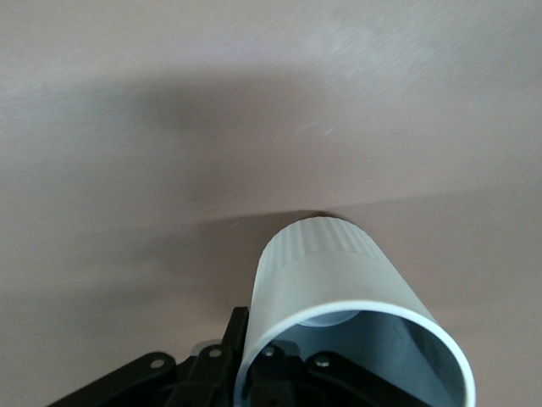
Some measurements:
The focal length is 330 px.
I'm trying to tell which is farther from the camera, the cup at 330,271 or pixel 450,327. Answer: pixel 450,327
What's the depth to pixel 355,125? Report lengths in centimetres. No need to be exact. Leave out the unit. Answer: 19
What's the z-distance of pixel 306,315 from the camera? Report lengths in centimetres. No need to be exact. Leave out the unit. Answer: 11
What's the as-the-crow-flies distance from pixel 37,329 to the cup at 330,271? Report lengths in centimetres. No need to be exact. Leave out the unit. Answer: 24
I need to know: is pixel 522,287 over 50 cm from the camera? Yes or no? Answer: no
